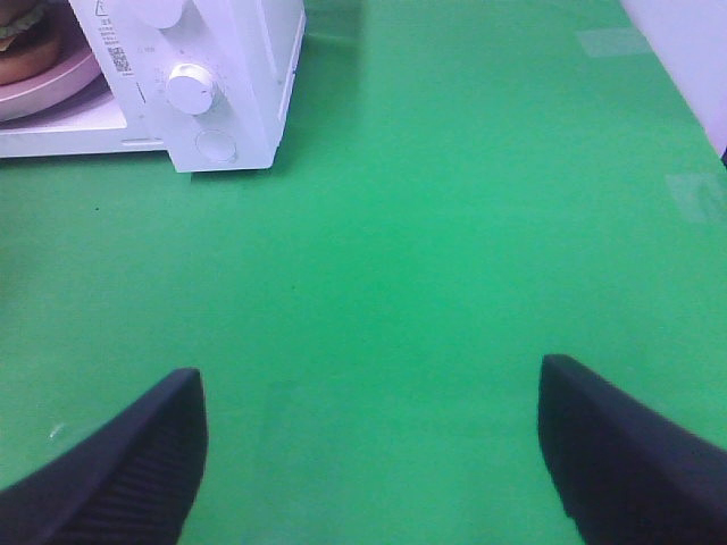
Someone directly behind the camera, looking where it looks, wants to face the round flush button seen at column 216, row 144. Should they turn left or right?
left
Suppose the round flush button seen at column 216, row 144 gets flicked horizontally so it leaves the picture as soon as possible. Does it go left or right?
left
